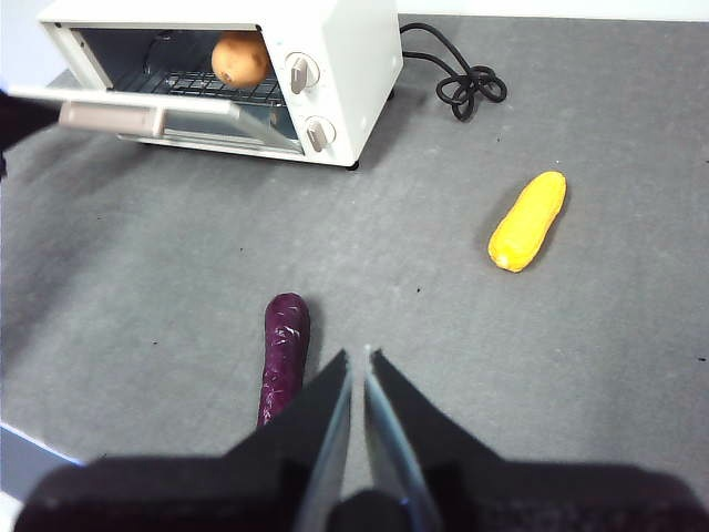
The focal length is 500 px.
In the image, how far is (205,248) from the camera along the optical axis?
58.6 centimetres

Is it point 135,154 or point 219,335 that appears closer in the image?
point 219,335

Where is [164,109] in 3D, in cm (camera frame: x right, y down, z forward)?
(-20.1, -15.7, 50.6)

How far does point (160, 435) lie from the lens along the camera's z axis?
17.98 inches

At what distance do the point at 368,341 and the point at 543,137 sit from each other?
0.34 m

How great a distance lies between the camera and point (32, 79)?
0.88 meters

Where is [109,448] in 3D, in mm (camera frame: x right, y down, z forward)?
(-232, 168, 457)

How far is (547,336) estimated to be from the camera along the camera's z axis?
0.45m

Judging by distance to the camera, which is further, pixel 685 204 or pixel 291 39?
pixel 685 204

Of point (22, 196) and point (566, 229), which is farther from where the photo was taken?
point (22, 196)

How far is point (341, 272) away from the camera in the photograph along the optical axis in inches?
21.01

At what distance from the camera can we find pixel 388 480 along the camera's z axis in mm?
95

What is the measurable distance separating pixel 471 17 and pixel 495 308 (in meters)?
0.54

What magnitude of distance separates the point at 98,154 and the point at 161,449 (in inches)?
18.81

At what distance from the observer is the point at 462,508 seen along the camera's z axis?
0.176 ft

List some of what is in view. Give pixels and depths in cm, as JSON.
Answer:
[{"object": "potato", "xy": [240, 58], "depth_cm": 52.9}, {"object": "oven", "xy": [355, 57], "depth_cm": 53.2}, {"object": "table", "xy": [167, 255], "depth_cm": 58.9}]

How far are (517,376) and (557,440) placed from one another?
60 millimetres

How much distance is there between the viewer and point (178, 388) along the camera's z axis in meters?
0.48
